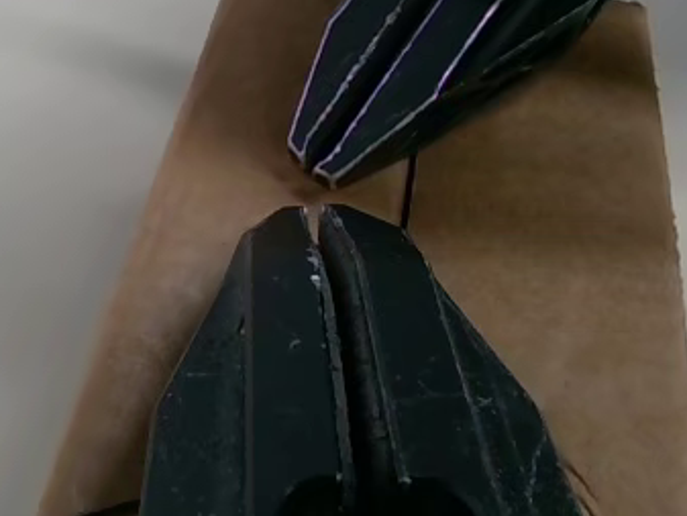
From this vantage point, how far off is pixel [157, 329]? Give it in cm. 9.0
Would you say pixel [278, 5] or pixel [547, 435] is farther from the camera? pixel [278, 5]
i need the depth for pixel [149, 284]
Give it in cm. 9.3
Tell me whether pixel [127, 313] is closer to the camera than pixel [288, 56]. Yes
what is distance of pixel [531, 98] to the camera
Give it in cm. 11.8
